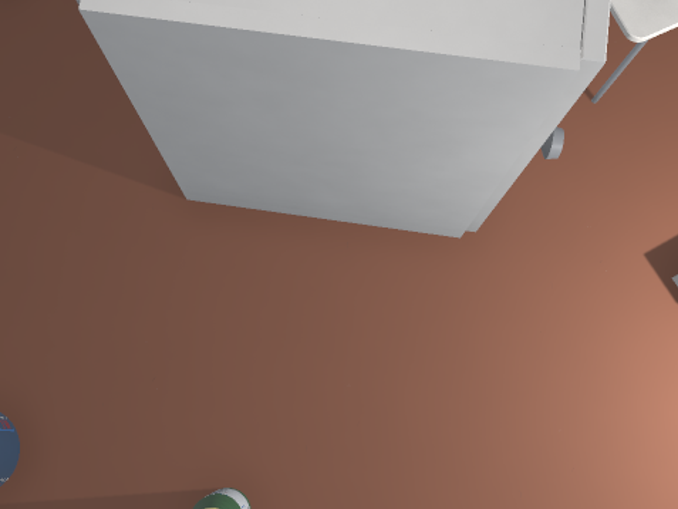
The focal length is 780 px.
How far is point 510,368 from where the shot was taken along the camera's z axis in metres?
0.80

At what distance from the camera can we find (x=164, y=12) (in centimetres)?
45.7

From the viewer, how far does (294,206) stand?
2.631ft

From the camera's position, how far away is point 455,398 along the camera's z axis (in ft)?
2.60

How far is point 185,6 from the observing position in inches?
18.04

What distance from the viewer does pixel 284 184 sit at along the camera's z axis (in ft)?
2.40

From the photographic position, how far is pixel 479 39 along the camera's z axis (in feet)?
1.50

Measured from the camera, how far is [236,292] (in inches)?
31.93

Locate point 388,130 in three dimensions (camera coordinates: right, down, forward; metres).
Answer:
(0.035, -0.090, 0.573)

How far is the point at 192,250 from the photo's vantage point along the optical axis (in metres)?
0.82
